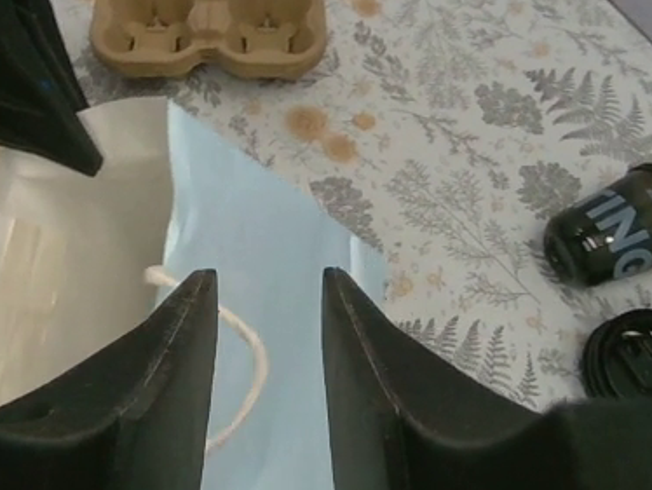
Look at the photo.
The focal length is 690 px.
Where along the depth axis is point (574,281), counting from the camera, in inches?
23
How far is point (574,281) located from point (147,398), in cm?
54
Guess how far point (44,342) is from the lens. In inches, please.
14
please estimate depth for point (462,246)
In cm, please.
61
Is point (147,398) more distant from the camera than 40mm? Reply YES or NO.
YES
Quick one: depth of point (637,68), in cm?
71
